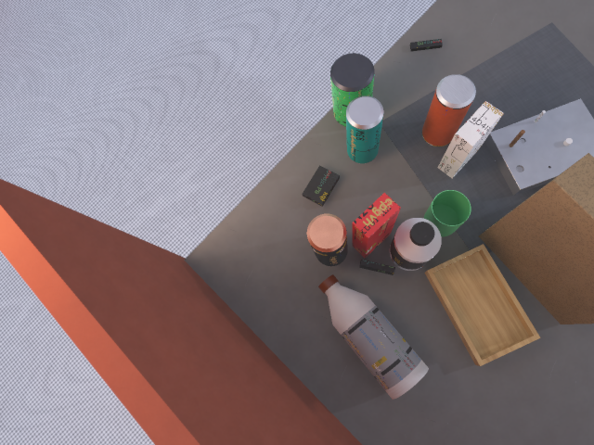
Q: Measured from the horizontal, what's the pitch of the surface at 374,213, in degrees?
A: 0°
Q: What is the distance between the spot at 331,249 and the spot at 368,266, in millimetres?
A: 115 mm
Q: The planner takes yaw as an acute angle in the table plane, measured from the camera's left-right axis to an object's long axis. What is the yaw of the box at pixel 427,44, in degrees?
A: 3°
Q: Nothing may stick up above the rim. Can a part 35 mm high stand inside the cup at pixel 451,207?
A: yes
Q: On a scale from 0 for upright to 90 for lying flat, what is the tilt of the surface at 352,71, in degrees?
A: 90°
